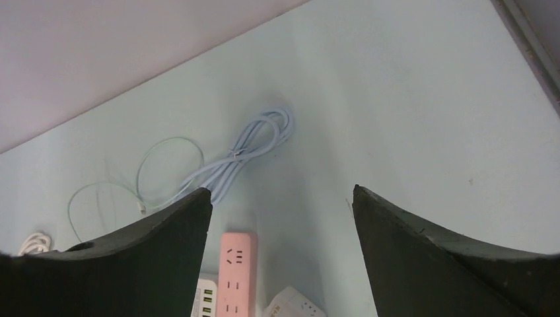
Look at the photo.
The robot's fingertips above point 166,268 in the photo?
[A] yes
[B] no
[A] yes
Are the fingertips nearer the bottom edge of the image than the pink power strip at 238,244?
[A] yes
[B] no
[B] no
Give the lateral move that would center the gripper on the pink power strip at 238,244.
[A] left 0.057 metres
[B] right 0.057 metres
[A] left 0.057 metres
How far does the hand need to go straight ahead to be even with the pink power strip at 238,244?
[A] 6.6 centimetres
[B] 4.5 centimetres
[A] 6.6 centimetres
